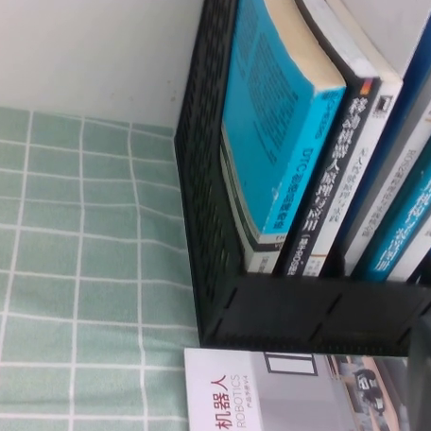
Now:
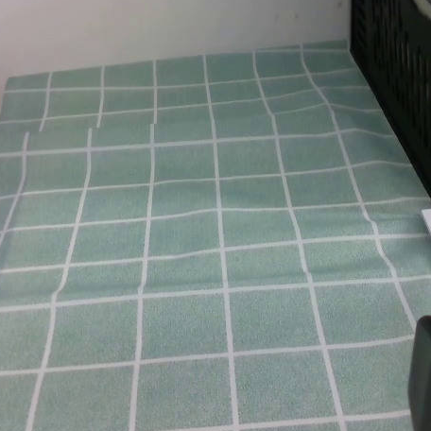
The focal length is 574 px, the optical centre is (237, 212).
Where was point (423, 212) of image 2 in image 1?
[185, 350]
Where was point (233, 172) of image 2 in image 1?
[30, 266]
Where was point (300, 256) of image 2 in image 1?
[70, 380]
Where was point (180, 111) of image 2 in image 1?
out of view
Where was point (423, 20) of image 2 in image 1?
[223, 187]
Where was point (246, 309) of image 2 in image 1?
out of view
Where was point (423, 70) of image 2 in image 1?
[215, 224]
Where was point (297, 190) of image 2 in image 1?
[86, 300]
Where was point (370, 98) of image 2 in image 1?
[177, 203]
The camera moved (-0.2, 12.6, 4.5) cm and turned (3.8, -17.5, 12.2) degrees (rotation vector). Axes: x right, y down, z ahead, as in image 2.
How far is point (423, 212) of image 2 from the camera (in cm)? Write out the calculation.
In image 1: (185, 350)
Lens distortion: small
Without the rotation = (185, 350) rotated by (-3.8, 17.5, -12.2) degrees = (398, 384)
Parallax in y = 384 - 212 = 172 px
Pixels from centre = 384 - 212 = 172 px
Depth = (focal length * move down - pixels from centre * move ahead) / parallax = (574 * 12.6 - 172 * 4.5) / 172 = (7232.4 - 774) / 172 = 6458.4 / 172 = 37.5 cm
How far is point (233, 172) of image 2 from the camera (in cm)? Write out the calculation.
In image 1: (30, 266)
Lens distortion: small
Without the rotation = (30, 266) rotated by (-3.8, 17.5, -12.2) degrees = (230, 323)
Parallax in y = 323 - 172 = 151 px
Pixels from centre = 323 - 212 = 111 px
Depth = (focal length * move down - pixels from centre * move ahead) / parallax = (574 * 12.6 - 111 * 4.5) / 151 = (7232.4 - 499.5) / 151 = 6732.9 / 151 = 44.6 cm
